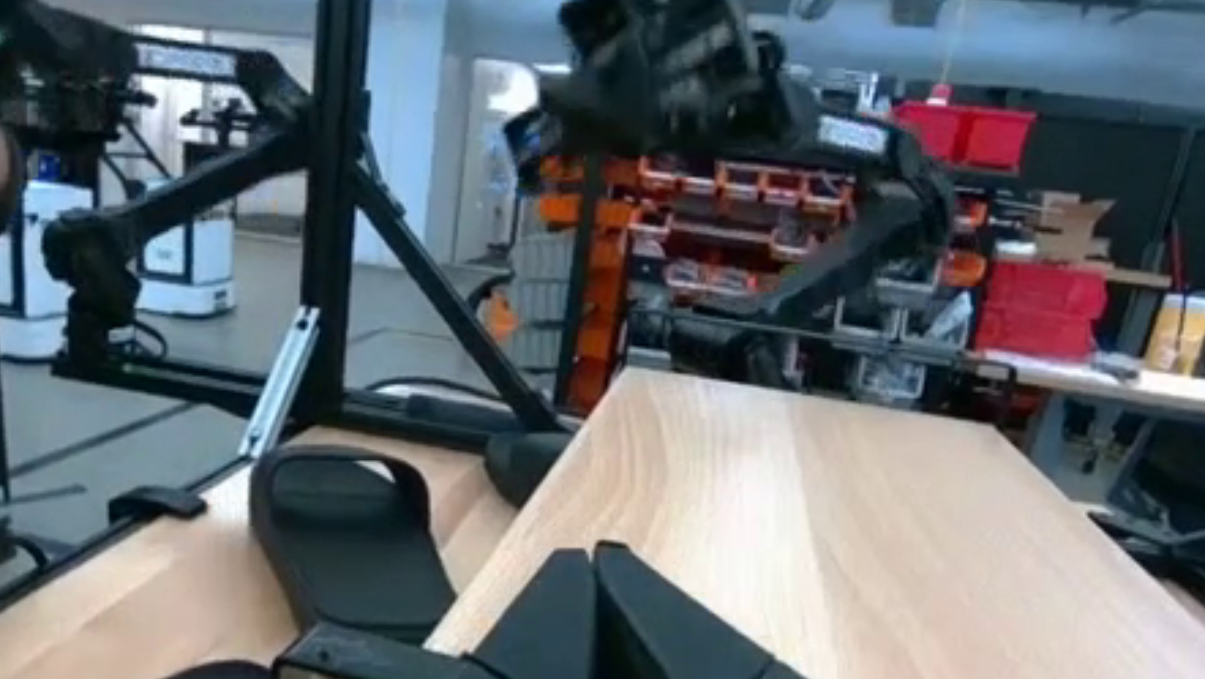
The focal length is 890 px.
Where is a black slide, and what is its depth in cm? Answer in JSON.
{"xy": [336, 494], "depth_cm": 58.7}
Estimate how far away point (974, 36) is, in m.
3.502
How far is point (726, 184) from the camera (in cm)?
199.8
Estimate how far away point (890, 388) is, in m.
1.860
